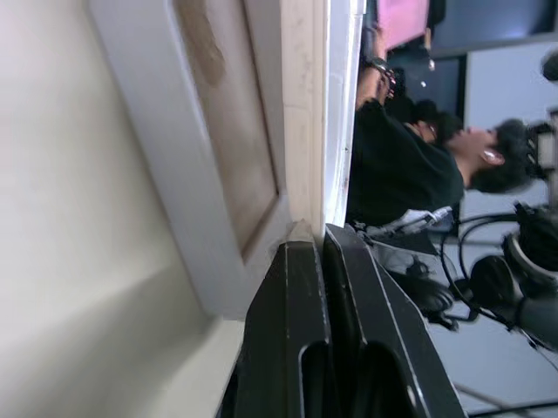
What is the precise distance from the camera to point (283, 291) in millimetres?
66

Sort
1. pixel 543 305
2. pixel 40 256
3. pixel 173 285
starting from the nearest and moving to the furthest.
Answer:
1. pixel 40 256
2. pixel 173 285
3. pixel 543 305

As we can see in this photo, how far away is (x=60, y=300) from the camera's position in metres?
0.075

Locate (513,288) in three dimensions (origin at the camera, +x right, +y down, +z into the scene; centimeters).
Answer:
(23.3, 7.9, 34.3)

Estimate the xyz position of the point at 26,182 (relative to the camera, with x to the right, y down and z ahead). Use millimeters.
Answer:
(-51, -6, 69)

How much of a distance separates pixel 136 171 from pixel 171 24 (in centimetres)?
3.8

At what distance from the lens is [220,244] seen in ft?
0.362

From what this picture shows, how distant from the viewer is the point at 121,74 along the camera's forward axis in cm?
8.8

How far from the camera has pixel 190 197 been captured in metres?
0.103

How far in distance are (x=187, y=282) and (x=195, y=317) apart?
0.014 meters

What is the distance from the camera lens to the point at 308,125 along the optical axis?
0.072 meters

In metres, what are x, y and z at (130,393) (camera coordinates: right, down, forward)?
(-0.040, 0.049, 0.091)

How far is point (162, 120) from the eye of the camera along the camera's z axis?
0.093 metres

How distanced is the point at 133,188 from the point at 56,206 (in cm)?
2.2

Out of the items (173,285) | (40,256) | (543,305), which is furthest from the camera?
(543,305)

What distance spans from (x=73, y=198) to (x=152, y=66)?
3.8 centimetres

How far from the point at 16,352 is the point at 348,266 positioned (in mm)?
68

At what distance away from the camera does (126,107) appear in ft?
0.297

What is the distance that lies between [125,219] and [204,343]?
0.058 m

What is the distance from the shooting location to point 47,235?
73 mm

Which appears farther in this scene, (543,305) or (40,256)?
(543,305)

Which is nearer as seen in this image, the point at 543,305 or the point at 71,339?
the point at 71,339

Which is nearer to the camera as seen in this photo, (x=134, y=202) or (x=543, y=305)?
(x=134, y=202)
